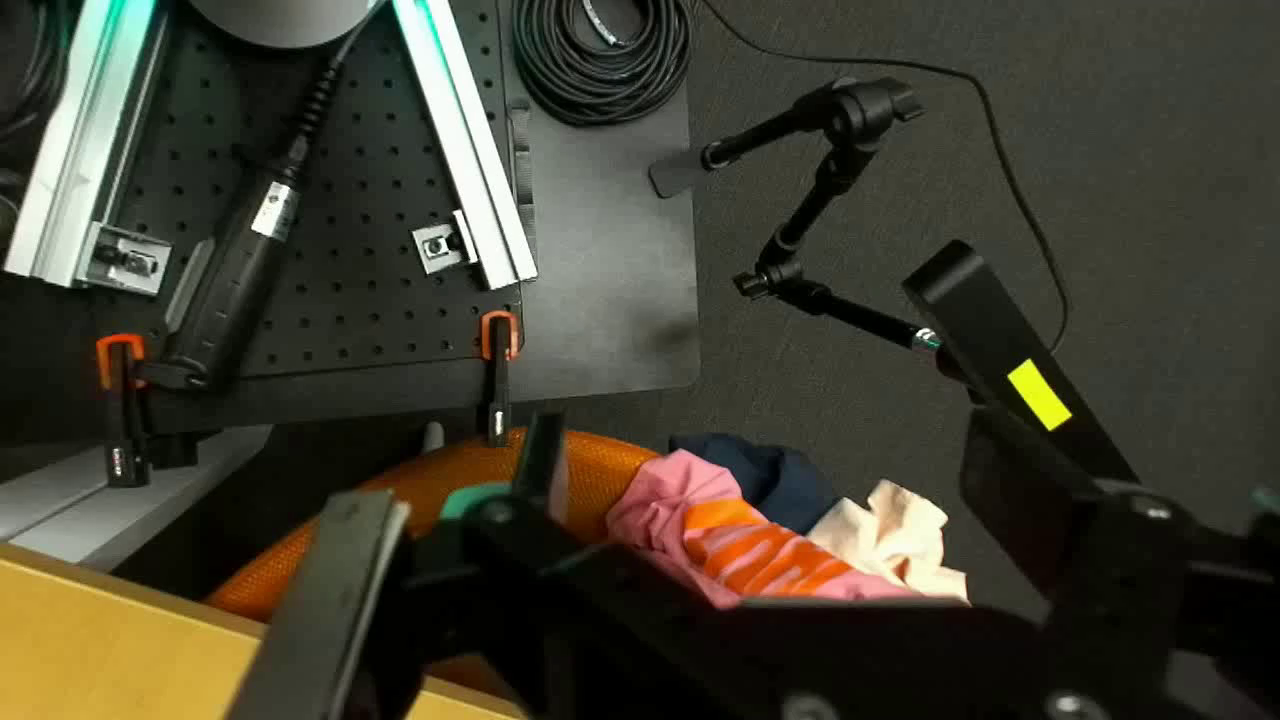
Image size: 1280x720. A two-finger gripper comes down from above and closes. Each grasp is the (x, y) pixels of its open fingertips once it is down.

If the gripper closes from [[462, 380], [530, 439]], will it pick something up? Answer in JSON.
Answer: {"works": true}

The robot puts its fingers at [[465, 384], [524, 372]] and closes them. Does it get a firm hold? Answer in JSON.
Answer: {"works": true}

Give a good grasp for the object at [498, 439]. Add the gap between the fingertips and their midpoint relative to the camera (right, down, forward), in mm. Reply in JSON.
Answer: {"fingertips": [[471, 376], [518, 376]], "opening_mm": 37, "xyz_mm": [-118, 14, 598]}

